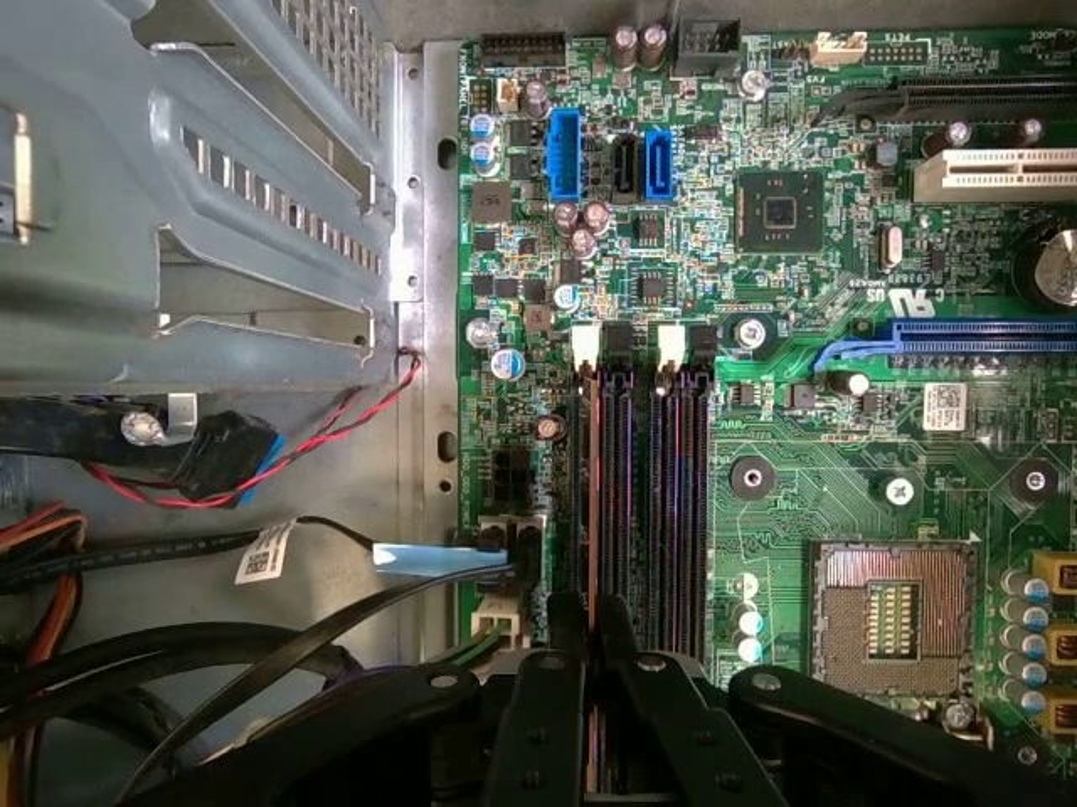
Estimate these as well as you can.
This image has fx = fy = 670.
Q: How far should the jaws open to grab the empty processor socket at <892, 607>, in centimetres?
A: 4.2
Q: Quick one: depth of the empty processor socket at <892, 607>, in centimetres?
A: 18.0
